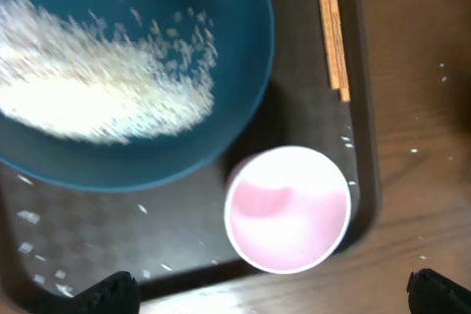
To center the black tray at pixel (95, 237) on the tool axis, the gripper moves 13 cm to the left and 8 cm down.
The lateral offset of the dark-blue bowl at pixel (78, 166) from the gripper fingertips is 12 cm to the left.
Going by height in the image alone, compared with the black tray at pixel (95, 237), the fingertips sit lower.
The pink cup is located 17 cm from the end effector's fingertips.
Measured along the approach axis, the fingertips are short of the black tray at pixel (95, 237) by 13 cm.
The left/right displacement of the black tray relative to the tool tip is 13 cm to the left.
